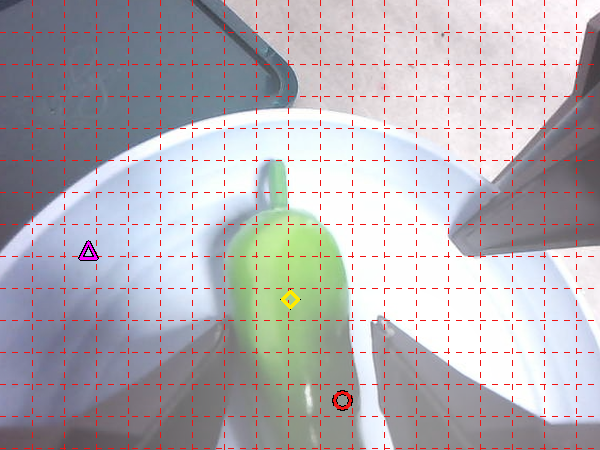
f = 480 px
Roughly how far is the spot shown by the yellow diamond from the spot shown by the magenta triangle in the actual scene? roughly 5.5 cm
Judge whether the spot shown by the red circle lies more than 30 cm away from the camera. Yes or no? No.
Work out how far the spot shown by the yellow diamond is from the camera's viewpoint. 11.7 cm, roughly.
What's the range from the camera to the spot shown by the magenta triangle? The spot shown by the magenta triangle sits about 12.8 cm away.
